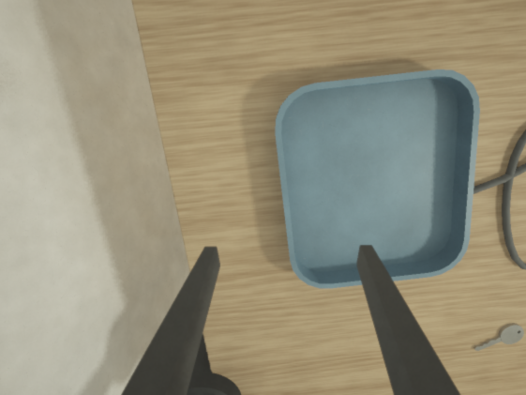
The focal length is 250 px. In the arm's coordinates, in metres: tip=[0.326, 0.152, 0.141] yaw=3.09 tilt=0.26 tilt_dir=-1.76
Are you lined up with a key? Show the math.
Key: at (504, 336)
Going straight down, the gripper lands at: (282, 178)
Error right in the picture ≈ 0.264 m
Error up in the picture ≈ -0.206 m
Picture right, in the arm's axes = (cos(yaw), sin(yaw)) = (cos(3.09), sin(3.09)) = (-0.999, 0.052)
Picture up, in the arm's axes = (-sin(yaw), cos(yaw)) = (-0.052, -0.999)
Move = error right × picture right + error up × picture up = 0.264 × (-0.999, 0.052) + (-0.206) × (-0.052, -0.999) = (-0.253, 0.220) m
Target = tip + move = (0.326, 0.152) + (-0.253, 0.220) = (0.073, 0.372) m
Distance to move = √((-0.253)² + 0.220²) = 0.335 m
Lined up (within 0.02 m)? 0.335 ≥ 0.02, so no
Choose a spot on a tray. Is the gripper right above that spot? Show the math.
Tray: at (378, 174)
Going straight down, the gripper lands at: (282, 178)
Error right in the picture ≈ 0.094 m
Error up in the picture ≈ -0.003 m
Picture right, in the arm's axes = (cos(yaw), sin(yaw)) = (cos(3.09), sin(3.09)) = (-0.999, 0.052)
Picture up, in the arm's axes = (-sin(yaw), cos(yaw)) = (-0.052, -0.999)
Move = error right × picture right + error up × picture up = 0.094 × (-0.999, 0.052) + (-0.003) × (-0.052, -0.999) = (-0.094, 0.008) m
Target = tip + move = (0.326, 0.152) + (-0.094, 0.008) = (0.232, 0.160) m
Distance to move = √((-0.094)² + 0.008²) = 0.094 m
Lined up (within 0.02 m)? 0.094 ≥ 0.02, so no
